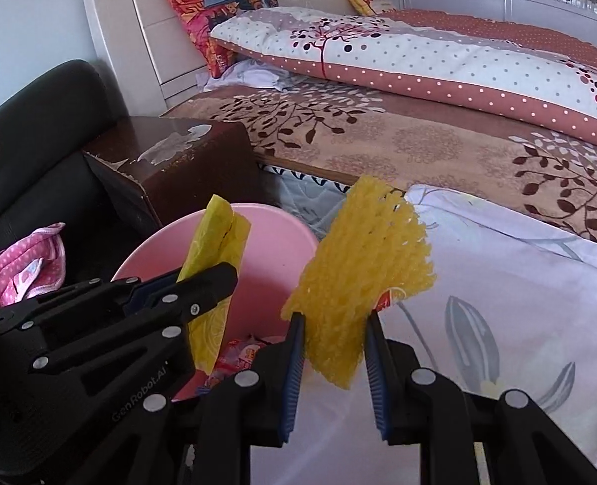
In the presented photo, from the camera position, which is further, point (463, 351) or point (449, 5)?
point (449, 5)

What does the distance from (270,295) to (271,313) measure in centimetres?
3.7

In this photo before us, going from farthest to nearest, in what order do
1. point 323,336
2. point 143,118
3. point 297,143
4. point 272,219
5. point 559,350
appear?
1. point 143,118
2. point 297,143
3. point 272,219
4. point 559,350
5. point 323,336

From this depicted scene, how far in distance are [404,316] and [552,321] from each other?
13.5 cm

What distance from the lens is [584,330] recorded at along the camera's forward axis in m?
0.169

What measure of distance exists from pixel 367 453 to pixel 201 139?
0.419 m

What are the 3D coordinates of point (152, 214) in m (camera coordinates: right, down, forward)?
(-0.198, -0.037, 0.382)

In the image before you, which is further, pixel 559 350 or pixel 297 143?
pixel 297 143

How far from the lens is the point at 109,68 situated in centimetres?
65.3

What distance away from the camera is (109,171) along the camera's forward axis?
44.2cm

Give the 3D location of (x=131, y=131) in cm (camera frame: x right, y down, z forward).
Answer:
(-37.4, -23.9, 57.4)

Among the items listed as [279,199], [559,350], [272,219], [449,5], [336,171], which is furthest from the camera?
[449,5]

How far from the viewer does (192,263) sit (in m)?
0.151

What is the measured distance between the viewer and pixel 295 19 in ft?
2.141

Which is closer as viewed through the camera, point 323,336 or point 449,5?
point 323,336

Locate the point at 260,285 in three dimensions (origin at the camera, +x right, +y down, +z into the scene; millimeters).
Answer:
(-49, 54, 389)

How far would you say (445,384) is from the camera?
70 mm

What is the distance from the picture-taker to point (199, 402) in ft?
0.249

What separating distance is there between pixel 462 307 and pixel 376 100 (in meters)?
0.442

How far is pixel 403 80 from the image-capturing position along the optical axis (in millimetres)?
484

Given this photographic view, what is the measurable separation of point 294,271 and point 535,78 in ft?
1.604

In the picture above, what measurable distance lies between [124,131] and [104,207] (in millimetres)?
204

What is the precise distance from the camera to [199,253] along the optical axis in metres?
0.153
